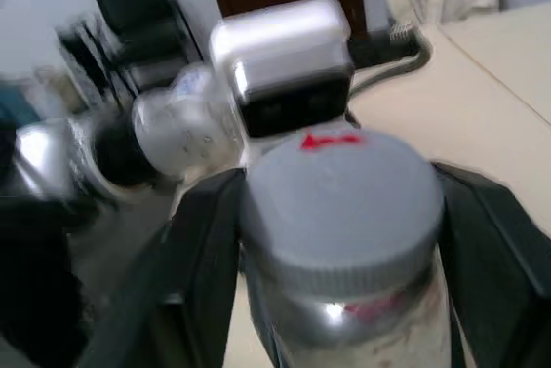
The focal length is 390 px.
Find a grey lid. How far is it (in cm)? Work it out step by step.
Location: (341, 218)
Edge pixels: (243, 197), (438, 229)
Span in the image = sqrt((438 - 243)^2 + (229 - 197)^2) = 198 px
Physical span: about 4.5 cm
Distance from the camera = focal length * physical span / span in the image = 390 * 4.5 / 198 = 8.9 cm
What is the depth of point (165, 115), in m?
0.239
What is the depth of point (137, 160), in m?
0.254
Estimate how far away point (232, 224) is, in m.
0.085
